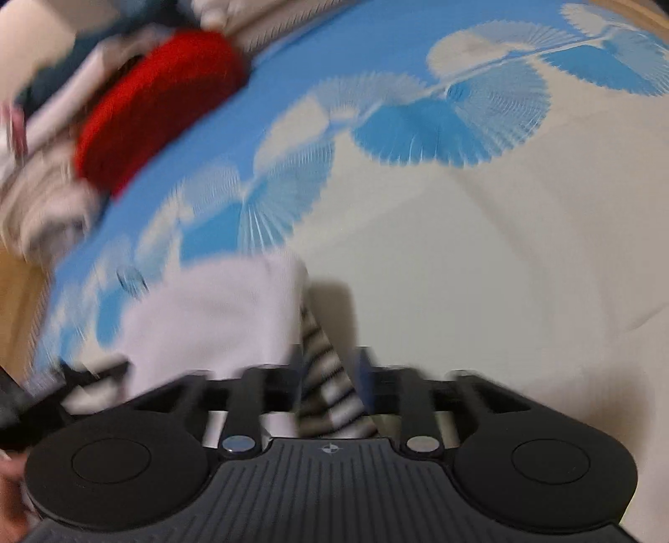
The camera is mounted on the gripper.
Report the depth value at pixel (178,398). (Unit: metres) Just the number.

0.077

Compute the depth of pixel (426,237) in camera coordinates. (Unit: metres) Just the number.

0.243

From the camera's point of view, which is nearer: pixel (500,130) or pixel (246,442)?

pixel (246,442)

